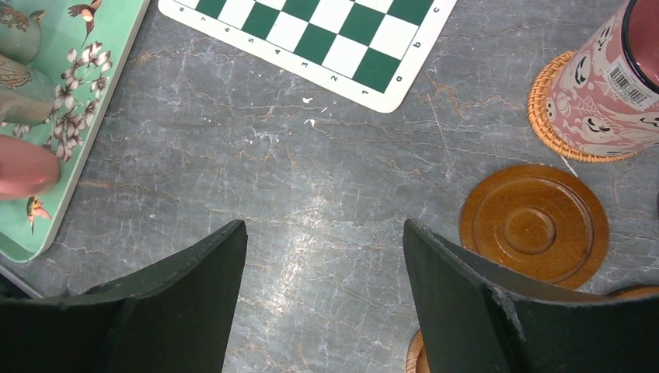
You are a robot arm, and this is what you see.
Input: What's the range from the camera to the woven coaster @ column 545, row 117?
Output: About 28.3 cm
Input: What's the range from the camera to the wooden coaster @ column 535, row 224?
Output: About 27.7 cm
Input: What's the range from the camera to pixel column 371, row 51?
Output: About 33.5 cm
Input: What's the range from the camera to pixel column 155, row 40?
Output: About 41.6 cm
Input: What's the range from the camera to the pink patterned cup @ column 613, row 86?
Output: About 18.4 cm
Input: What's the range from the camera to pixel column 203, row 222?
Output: About 37.3 cm
